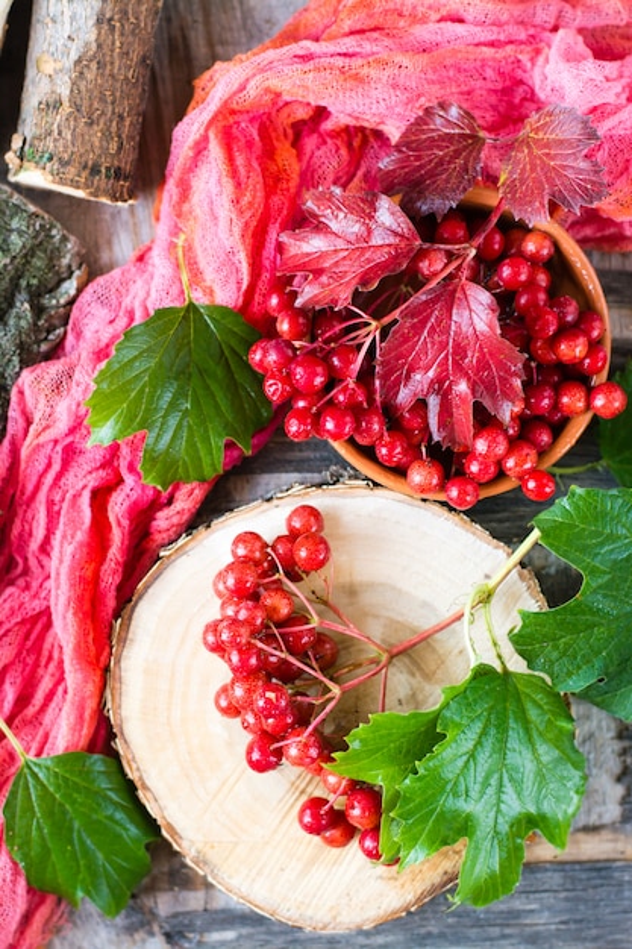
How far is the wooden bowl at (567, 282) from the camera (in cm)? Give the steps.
Endpoints: (557, 222), (412, 497)
Actual span ~ 9.1 cm
Span in pixels = sqrt((557 - 412)**2 + (497 - 222)**2) = 311 px
Focal length ~ 1700 px
Depth = focal length * actual span / span in pixels = 1700 * 9.1 / 311 = 49.7 cm
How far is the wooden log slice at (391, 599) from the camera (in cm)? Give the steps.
Endpoints: (313, 488), (313, 931)
Actual span ~ 13.3 cm
Span in pixels = 931 - 488 = 443 px
Depth = focal length * actual span / span in pixels = 1700 * 13.3 / 443 = 51.0 cm
